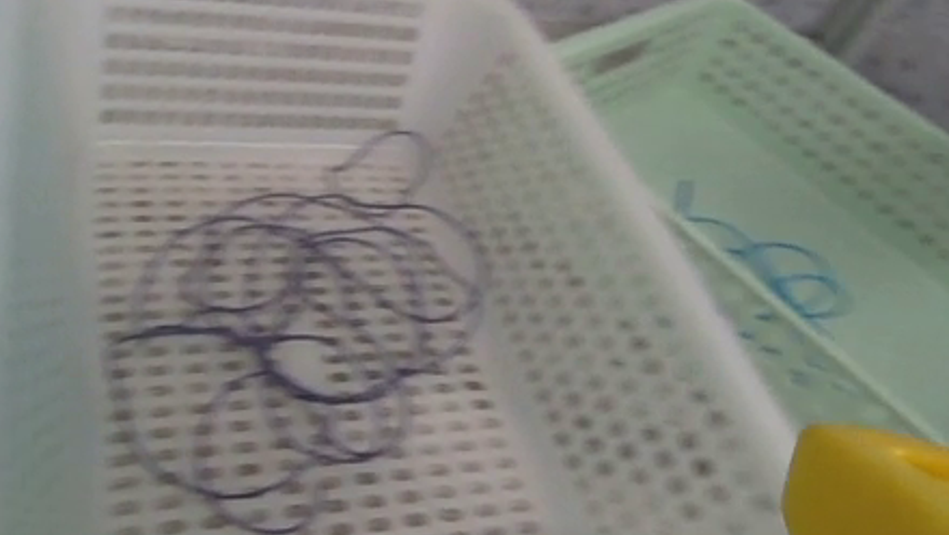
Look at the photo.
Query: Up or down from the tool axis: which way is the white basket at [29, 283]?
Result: Down
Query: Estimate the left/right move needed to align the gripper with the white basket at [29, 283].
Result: Left by 0.112 m
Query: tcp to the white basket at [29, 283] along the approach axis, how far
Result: 0.169 m
